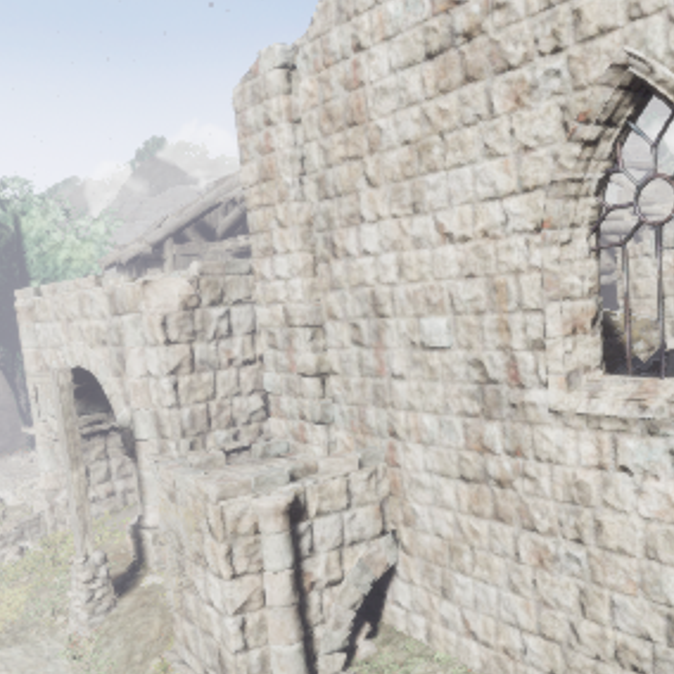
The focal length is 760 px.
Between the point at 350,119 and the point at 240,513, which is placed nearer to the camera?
the point at 240,513

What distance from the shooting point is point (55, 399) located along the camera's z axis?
13575 millimetres

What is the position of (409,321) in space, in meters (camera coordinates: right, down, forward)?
(0.90, -0.14, 9.99)

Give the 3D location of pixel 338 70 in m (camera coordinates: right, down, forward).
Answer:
(-0.03, -3.43, 10.56)

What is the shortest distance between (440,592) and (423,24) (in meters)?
7.00

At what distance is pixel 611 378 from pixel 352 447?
4187 mm

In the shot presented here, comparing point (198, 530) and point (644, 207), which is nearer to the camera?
point (198, 530)

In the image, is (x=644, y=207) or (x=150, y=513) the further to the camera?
(x=644, y=207)

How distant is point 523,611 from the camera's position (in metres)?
8.82

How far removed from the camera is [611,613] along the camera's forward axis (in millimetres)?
7884

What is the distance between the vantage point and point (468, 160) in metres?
9.01

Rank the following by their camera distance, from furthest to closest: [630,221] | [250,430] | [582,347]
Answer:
1. [630,221]
2. [250,430]
3. [582,347]

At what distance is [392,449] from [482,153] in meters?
4.02

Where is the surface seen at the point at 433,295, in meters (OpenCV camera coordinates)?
(1.16, -0.45, 9.62)

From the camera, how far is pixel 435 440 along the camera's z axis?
9837 millimetres

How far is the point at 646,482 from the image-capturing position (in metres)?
7.56

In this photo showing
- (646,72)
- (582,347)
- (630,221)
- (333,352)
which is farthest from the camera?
(630,221)

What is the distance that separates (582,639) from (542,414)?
2508 mm

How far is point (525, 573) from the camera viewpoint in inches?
345

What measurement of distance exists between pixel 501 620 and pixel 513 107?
5871mm

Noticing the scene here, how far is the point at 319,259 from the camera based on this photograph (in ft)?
37.1

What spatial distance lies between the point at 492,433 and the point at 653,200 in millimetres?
34103

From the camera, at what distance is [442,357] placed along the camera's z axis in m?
9.60
